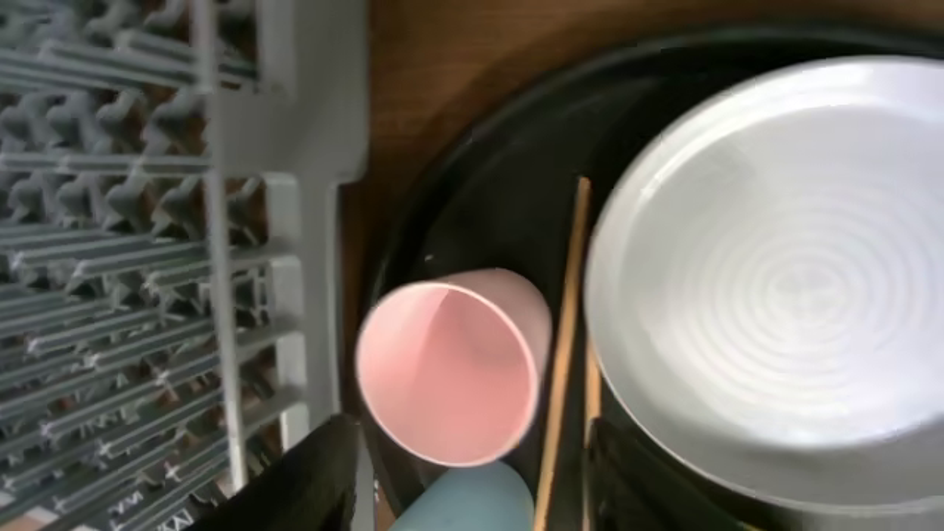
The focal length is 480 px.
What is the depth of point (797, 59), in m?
0.194
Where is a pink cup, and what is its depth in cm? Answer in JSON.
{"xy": [453, 344], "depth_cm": 25.6}
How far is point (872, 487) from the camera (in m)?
0.206
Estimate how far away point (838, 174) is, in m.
0.199
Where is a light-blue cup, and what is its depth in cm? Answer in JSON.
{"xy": [477, 500], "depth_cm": 24.0}
